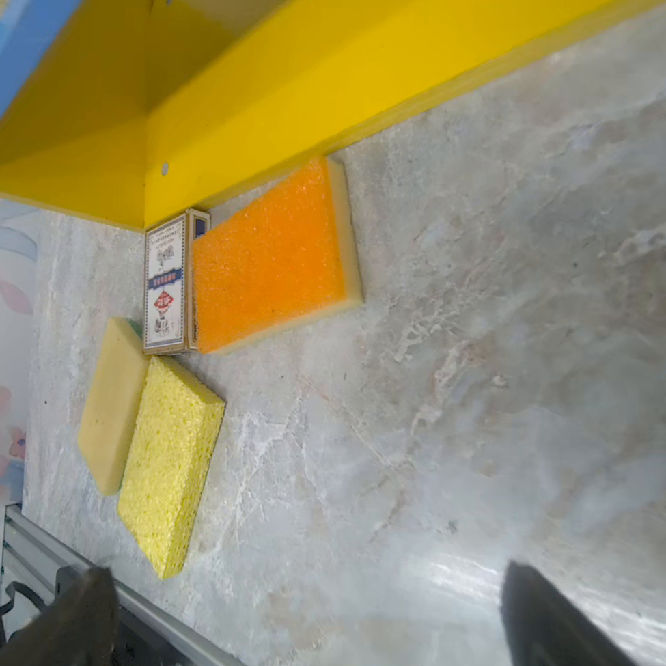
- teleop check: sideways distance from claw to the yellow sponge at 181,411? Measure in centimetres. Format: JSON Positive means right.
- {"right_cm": -8.0}
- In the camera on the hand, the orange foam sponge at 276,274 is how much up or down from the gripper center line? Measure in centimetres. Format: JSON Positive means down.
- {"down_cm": -0.4}
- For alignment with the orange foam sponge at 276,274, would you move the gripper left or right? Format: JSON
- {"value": "left"}
